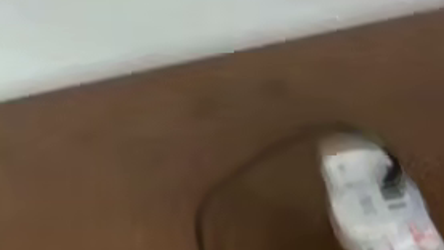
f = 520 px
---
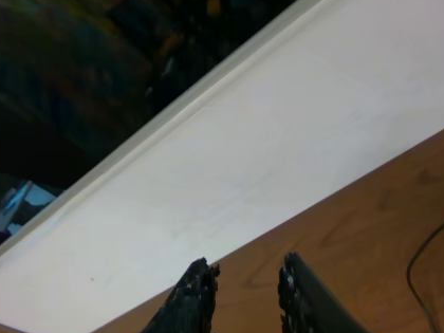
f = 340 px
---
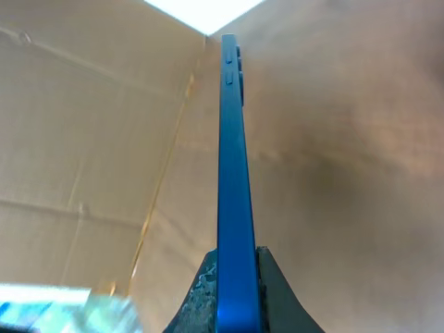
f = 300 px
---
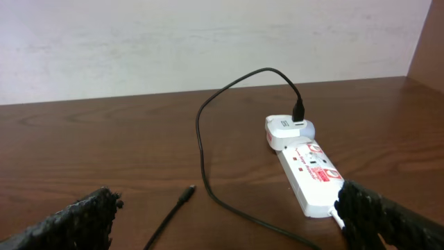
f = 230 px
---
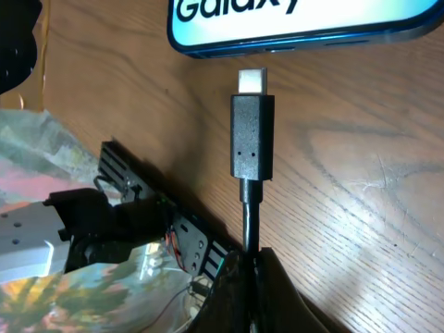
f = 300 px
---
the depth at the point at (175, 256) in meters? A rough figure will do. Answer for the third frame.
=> approx. 0.66 m
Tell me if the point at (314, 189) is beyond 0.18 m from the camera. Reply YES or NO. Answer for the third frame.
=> YES
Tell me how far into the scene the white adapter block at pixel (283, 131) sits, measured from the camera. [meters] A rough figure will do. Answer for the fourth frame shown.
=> approx. 0.34 m
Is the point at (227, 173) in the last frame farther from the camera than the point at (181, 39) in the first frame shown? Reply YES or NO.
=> NO
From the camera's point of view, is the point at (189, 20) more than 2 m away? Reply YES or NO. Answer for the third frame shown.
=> NO
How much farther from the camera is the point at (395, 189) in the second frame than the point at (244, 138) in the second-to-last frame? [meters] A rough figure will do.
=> 0.24 m
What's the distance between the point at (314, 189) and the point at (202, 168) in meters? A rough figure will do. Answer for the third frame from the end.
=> approx. 0.34 m
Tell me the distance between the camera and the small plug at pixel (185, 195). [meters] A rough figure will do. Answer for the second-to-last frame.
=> approx. 0.30 m
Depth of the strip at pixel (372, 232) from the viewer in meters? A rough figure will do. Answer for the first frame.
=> approx. 0.43 m
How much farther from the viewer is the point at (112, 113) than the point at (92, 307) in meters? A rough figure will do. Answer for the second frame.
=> approx. 1.01 m
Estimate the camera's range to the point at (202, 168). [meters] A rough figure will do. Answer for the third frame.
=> approx. 0.66 m
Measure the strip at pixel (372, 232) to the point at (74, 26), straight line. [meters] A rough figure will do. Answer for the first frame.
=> approx. 0.39 m
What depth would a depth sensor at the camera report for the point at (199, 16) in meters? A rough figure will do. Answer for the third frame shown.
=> approx. 0.79 m
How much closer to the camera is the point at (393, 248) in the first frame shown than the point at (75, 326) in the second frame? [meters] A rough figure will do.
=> 0.58 m
